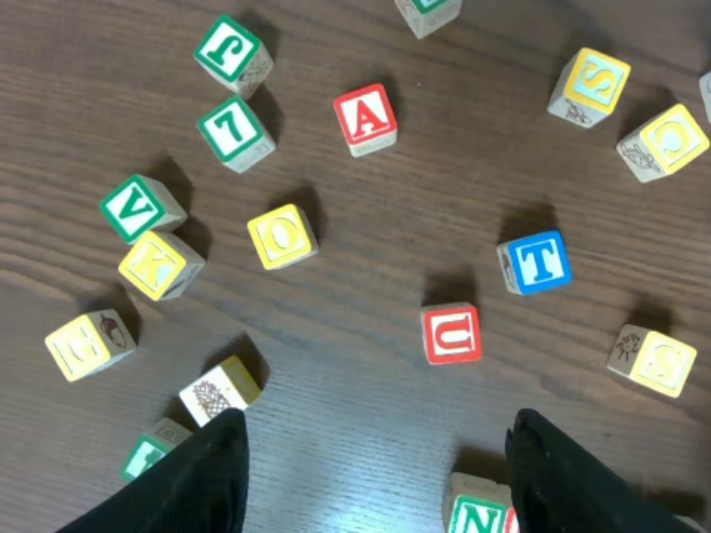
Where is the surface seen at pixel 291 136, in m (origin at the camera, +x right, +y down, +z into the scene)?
(-0.040, -0.081, 0.304)

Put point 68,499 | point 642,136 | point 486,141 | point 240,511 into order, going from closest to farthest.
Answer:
point 240,511
point 642,136
point 486,141
point 68,499

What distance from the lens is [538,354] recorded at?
294mm

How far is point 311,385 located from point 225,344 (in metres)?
0.06

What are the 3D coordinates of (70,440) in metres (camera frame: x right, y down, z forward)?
(-0.185, 0.113, 0.316)

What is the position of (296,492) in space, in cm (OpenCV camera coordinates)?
(-3.7, 14.4, 30.6)

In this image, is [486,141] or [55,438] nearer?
[486,141]

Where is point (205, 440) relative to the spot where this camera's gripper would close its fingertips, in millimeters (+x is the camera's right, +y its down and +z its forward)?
(-28, -4, -13)

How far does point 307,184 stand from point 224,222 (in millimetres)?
58

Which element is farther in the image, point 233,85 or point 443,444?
point 443,444

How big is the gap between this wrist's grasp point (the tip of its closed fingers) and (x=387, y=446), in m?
0.22

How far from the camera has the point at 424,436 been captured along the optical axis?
300 millimetres

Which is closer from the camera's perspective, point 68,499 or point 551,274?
point 551,274

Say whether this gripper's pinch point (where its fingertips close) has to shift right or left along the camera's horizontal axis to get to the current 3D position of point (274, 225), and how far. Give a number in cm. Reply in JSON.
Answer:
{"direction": "left", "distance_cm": 4.8}

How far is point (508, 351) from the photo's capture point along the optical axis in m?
0.30

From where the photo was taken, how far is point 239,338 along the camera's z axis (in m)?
0.31

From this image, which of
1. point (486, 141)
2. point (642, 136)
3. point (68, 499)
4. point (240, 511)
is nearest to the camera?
point (240, 511)

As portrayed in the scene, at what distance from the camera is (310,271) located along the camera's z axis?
0.30m

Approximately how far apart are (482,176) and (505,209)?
0.03 meters

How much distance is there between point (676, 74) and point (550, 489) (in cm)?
31.7

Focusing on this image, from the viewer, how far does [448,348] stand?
0.27m

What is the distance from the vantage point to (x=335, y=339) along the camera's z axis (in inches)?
11.95

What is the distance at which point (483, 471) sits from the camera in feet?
0.98

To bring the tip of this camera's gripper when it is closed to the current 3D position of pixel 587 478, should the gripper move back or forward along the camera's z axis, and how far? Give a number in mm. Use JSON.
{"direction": "back", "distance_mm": 29}

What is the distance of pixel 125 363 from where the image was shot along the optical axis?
313mm

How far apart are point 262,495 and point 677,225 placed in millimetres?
310

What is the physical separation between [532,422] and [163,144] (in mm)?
293
